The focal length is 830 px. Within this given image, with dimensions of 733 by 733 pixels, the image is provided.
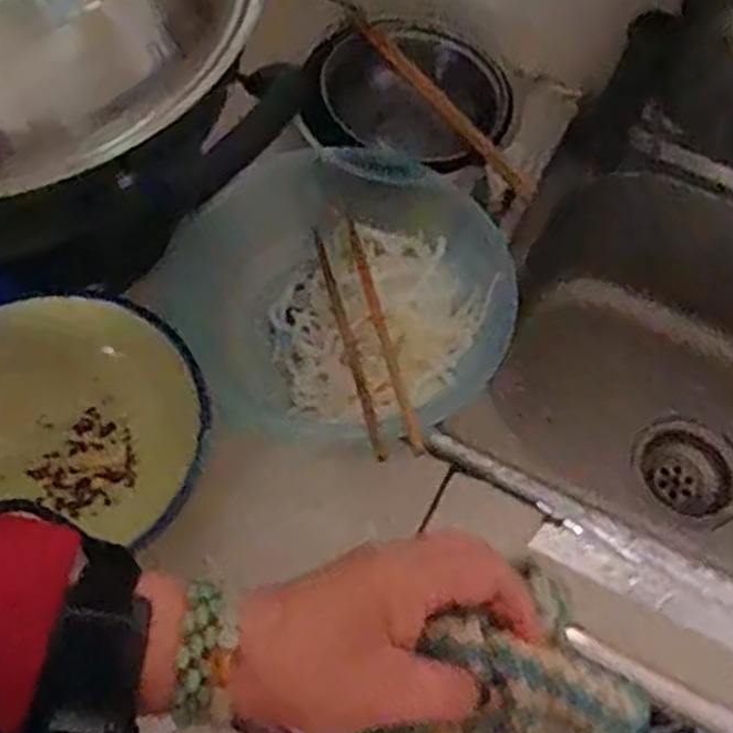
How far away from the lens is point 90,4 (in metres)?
0.419

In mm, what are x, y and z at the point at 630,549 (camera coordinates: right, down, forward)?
(177, 123, 567)

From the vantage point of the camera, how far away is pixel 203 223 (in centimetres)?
62.5

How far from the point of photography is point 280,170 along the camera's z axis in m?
0.623

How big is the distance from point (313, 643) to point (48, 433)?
1.060ft

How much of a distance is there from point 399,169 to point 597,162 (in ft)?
0.601

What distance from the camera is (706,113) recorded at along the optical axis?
0.672m

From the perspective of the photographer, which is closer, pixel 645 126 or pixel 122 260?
pixel 122 260

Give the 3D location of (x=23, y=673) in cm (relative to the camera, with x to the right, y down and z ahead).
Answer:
(-11.3, 10.2, 26.3)

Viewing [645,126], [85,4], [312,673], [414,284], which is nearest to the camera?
[312,673]

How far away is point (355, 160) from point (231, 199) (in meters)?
0.097

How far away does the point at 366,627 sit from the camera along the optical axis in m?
0.302

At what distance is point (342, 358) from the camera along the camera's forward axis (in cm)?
59.6

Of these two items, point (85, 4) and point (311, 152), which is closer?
point (85, 4)

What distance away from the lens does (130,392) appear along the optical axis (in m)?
0.566

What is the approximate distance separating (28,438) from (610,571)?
15.69 inches

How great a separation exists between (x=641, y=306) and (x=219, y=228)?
42.8 centimetres

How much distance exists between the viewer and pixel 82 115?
46.5 cm

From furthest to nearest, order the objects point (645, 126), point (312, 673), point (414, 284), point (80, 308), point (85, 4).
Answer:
point (645, 126) > point (414, 284) > point (80, 308) > point (85, 4) > point (312, 673)

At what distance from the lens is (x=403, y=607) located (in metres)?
0.305

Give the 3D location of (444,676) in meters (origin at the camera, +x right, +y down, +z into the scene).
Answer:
(0.029, 0.116, 0.306)

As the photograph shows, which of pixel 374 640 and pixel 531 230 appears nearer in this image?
pixel 374 640

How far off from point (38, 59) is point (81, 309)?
0.560ft
